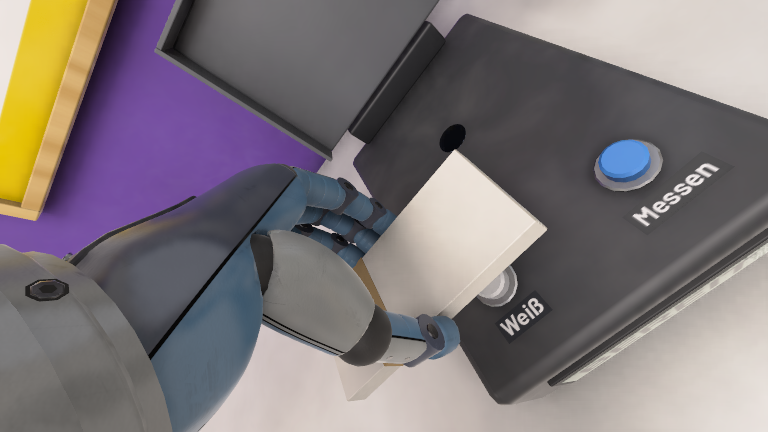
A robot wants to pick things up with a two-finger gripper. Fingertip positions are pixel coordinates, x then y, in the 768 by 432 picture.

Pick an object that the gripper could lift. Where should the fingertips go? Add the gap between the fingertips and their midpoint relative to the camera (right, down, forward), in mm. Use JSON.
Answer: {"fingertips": [[556, 207], [717, 114]], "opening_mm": 74, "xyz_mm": [120, -24, 156]}

